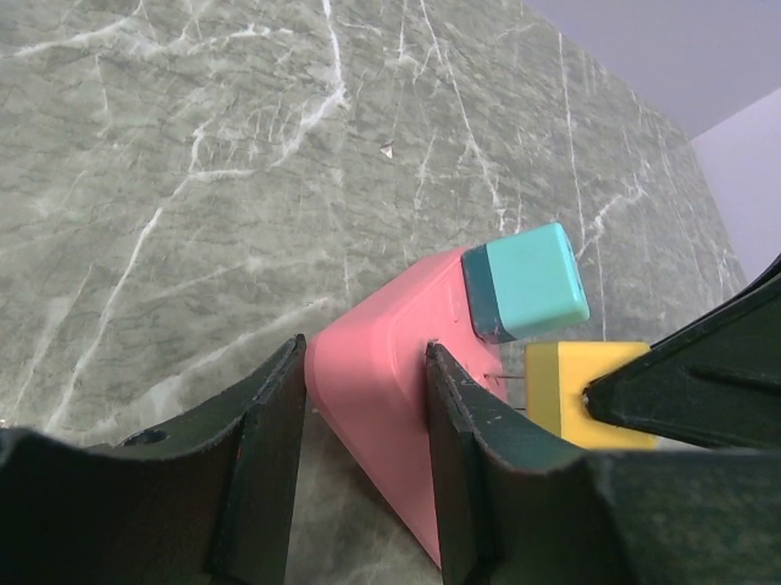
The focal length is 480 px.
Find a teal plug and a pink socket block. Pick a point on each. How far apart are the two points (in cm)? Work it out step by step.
Teal plug: pixel (525, 289), depth ≈ 19.2 cm
Pink socket block: pixel (364, 360), depth ≈ 13.2 cm
Difference in the image plane ≈ 6.5 cm
Depth difference = 19.2 − 13.2 = 6.0 cm
Total distance = √(difference in the image plane² + depth difference²) = √(6.5² + 6.0²) = 8.8 cm
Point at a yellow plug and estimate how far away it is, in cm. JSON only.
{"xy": [559, 368], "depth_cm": 17.7}
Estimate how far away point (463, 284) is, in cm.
20.2
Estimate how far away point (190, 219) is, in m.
0.192
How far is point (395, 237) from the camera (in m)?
0.260
